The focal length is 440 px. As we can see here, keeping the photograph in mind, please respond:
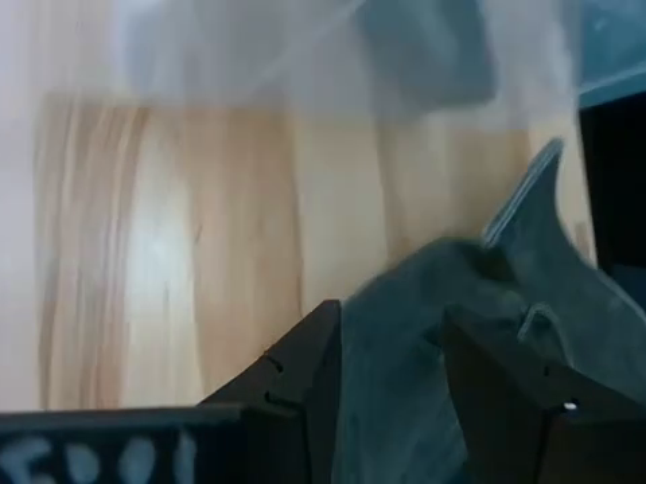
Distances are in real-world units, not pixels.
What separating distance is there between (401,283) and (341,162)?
0.06 m

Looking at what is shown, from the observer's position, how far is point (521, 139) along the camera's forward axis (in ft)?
0.80

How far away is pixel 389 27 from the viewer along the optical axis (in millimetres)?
197

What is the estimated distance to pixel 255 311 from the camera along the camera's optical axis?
0.15 meters

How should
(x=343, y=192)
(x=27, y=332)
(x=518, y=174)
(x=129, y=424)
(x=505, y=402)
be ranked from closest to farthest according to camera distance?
1. (x=129, y=424)
2. (x=505, y=402)
3. (x=27, y=332)
4. (x=343, y=192)
5. (x=518, y=174)

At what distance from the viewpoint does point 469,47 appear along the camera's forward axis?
0.23m

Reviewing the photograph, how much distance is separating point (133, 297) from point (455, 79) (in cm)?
17.9

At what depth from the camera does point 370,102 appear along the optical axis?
0.609 ft

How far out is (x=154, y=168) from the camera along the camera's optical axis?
0.14 m

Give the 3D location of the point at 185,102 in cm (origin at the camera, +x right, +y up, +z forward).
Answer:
(-4.4, 4.5, 14.5)

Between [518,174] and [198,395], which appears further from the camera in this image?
[518,174]

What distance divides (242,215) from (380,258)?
0.06 metres

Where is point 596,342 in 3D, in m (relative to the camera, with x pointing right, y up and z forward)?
(0.158, -0.058, 0.237)

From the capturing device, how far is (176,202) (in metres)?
0.14

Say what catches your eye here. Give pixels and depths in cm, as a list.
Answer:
- grey-green hat cloth [557, 309]: 23.3 cm

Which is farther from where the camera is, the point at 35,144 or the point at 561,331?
the point at 561,331

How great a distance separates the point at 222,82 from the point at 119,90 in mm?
33

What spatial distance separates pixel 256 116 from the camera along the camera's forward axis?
157mm
